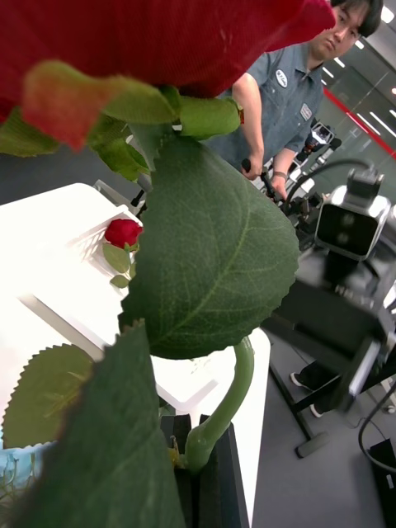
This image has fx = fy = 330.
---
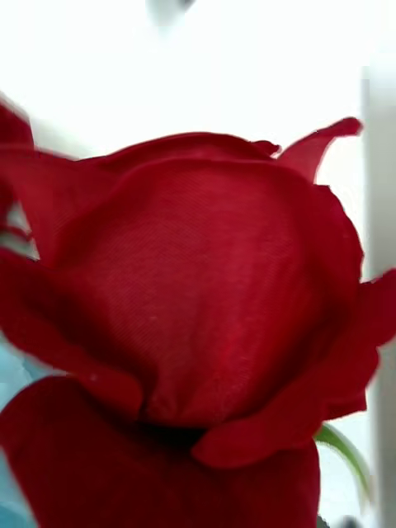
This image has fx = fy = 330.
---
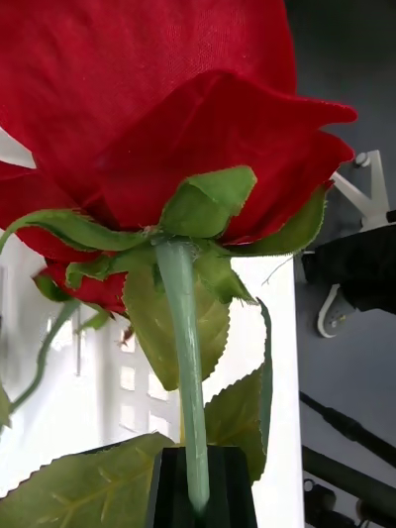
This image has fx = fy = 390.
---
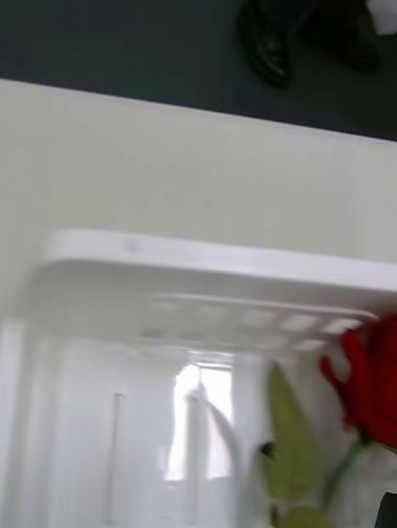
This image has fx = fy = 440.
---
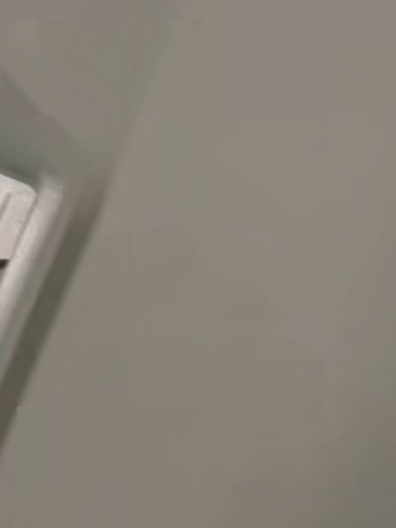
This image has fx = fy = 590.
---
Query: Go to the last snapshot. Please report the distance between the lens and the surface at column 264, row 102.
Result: About 355mm from the camera.
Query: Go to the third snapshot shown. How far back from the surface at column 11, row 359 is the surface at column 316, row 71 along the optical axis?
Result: The gap is 1450mm.
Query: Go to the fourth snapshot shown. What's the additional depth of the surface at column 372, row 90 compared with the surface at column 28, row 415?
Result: Estimated 1240mm.
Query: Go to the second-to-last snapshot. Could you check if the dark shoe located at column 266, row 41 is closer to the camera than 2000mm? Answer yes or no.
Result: yes
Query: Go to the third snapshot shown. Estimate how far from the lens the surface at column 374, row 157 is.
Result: Estimated at 1741mm.
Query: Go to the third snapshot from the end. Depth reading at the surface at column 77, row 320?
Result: I'd say 274mm.
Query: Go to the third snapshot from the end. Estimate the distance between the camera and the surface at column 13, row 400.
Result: It's 245mm away.
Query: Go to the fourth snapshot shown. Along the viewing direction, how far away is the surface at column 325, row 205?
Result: About 367mm.
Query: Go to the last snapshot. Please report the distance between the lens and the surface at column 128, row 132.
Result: 350mm from the camera.
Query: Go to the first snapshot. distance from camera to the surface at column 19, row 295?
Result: Approximately 554mm.
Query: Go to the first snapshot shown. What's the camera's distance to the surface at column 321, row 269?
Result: 250mm, roughly.
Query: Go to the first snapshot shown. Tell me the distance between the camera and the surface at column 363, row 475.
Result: The camera is 1978mm from the surface at column 363, row 475.
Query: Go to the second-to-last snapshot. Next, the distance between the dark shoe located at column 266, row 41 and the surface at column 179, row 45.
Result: roughly 263mm
